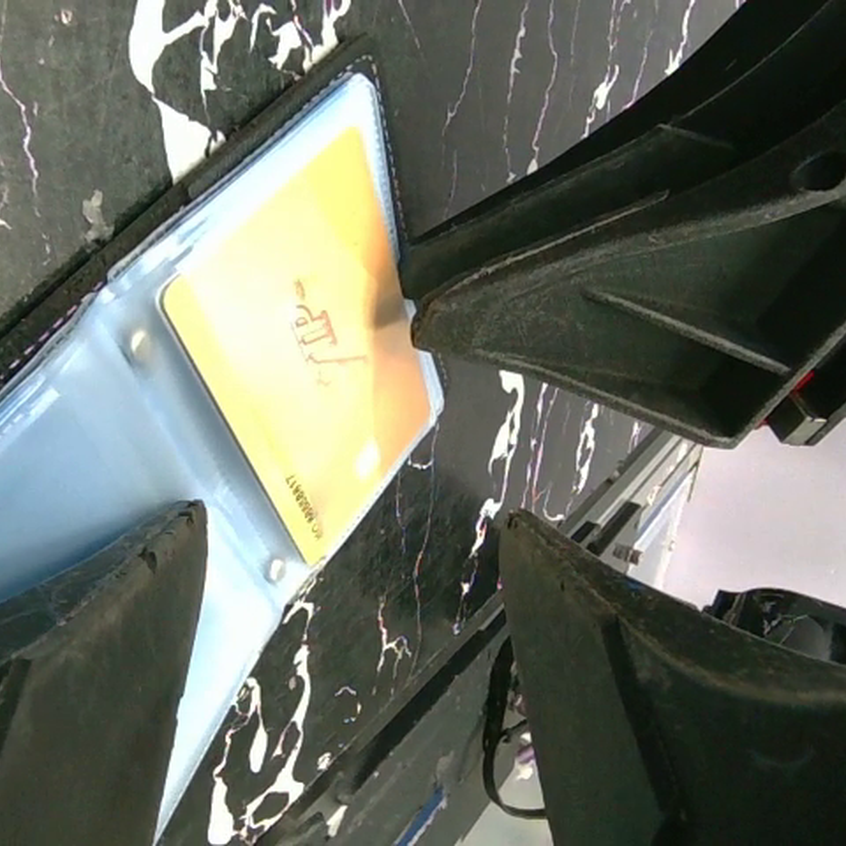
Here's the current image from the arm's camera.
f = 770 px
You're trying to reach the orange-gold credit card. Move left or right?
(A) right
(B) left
(B) left
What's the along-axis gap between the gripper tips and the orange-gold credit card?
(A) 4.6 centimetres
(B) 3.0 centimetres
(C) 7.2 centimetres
(B) 3.0 centimetres
